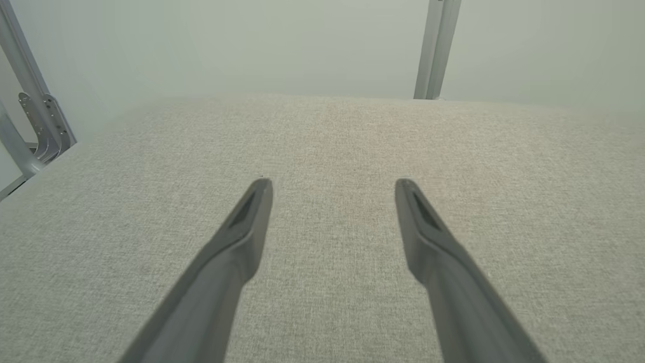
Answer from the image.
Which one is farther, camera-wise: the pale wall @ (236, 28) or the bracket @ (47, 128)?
The bracket
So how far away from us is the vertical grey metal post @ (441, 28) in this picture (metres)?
0.69m
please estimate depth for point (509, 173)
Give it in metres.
0.29m
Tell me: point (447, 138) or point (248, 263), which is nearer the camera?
Point (248, 263)
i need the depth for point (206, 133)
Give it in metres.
0.36m
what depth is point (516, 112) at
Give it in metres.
0.41m
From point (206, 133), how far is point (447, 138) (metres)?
0.28m
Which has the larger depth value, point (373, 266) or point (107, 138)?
Point (107, 138)
